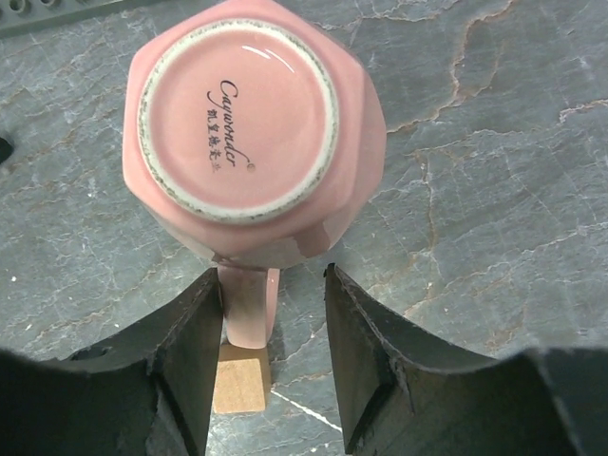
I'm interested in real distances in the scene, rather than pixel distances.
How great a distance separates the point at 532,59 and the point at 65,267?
0.841 feet

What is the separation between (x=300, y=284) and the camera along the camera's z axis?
20.8cm

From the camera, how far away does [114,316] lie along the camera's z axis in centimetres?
21.1

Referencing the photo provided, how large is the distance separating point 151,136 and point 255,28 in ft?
0.109

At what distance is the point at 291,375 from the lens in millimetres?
210

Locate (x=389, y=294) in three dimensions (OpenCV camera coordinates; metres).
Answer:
(0.042, 0.033, 0.207)

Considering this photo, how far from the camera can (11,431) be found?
0.032 metres

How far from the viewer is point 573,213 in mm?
203

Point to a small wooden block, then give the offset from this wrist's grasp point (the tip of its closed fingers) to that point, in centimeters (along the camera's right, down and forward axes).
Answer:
(241, 378), offset (-1.7, 5.2, 3.7)

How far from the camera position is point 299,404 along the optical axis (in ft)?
0.692

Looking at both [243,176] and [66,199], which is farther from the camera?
[66,199]

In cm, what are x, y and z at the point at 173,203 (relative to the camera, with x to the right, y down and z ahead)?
(-3.0, -0.6, 9.3)

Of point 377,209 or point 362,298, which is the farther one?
point 377,209

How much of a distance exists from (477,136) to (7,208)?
24.5cm

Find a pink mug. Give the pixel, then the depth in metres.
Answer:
(248, 133), 0.092 metres

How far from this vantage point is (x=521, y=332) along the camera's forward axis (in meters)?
0.206

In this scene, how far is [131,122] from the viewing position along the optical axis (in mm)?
94

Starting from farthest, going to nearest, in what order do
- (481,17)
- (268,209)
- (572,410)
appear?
(481,17)
(268,209)
(572,410)

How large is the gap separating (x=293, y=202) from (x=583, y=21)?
193 millimetres
